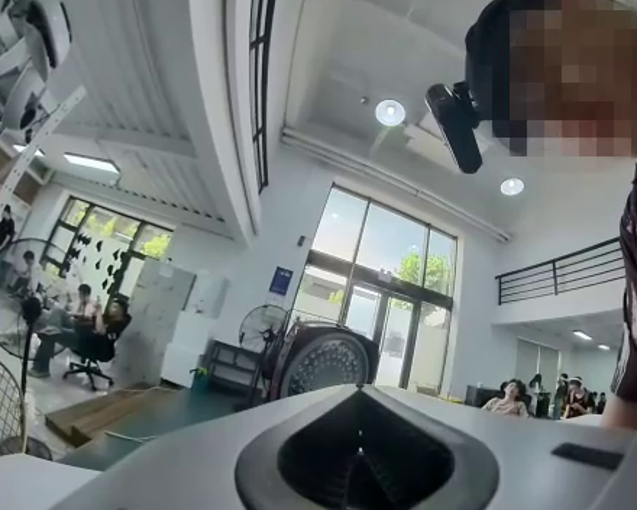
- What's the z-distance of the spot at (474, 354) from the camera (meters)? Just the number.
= 3.78
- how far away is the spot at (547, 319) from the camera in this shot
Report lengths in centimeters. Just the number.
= 285
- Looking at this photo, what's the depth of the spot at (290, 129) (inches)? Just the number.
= 171
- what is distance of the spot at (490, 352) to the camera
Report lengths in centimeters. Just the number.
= 384
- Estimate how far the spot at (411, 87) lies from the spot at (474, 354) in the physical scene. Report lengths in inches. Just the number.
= 226
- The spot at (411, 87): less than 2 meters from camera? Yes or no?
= no
